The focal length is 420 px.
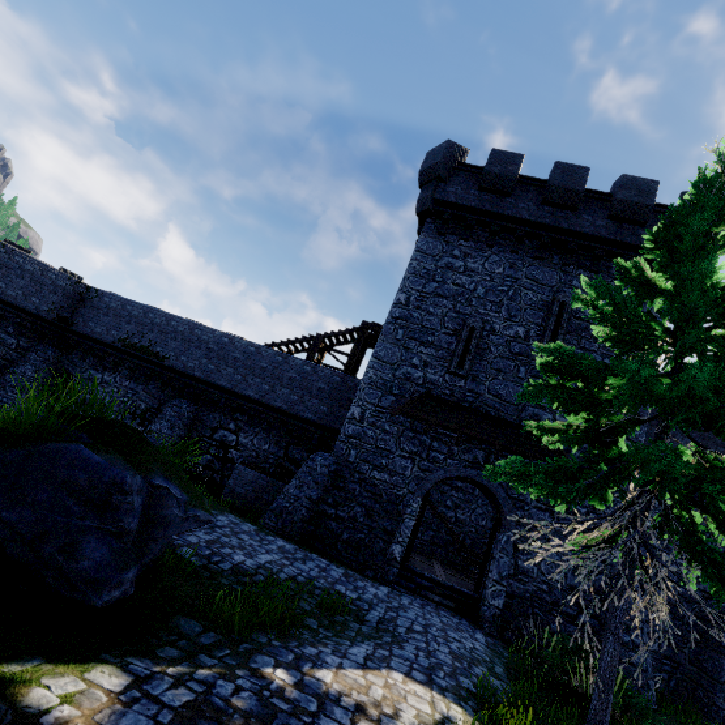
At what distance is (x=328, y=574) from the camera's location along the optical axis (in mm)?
10722

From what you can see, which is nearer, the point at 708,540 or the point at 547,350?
the point at 708,540

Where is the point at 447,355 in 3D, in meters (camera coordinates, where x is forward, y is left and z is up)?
(15.71, -3.20, 0.24)

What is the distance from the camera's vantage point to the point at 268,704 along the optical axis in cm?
405

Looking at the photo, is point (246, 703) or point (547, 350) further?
point (547, 350)

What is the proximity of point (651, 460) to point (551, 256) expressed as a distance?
1323 centimetres

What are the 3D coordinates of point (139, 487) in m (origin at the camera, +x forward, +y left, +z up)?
(4.84, 2.59, -1.46)

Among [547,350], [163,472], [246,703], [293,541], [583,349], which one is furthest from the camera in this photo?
[583,349]

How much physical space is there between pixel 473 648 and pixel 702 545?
5533 mm

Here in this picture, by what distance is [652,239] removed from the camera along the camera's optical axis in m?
7.46

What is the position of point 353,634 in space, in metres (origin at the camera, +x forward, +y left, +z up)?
(7.68, 0.17, -5.03)

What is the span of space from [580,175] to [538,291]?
4906mm

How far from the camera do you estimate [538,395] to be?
732 centimetres

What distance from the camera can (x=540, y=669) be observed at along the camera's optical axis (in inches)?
393

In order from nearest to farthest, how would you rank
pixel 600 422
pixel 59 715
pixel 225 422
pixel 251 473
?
pixel 59 715
pixel 600 422
pixel 251 473
pixel 225 422

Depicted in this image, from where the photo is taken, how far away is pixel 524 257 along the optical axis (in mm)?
16629

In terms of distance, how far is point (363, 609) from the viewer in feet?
30.7

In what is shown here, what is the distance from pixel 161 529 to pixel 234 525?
20.9 feet

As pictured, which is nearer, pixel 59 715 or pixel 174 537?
pixel 59 715

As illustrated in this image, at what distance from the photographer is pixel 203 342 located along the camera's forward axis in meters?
20.7

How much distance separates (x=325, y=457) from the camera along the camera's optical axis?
48.9 ft

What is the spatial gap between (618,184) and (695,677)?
57.5ft

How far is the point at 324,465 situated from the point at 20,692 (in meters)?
11.8
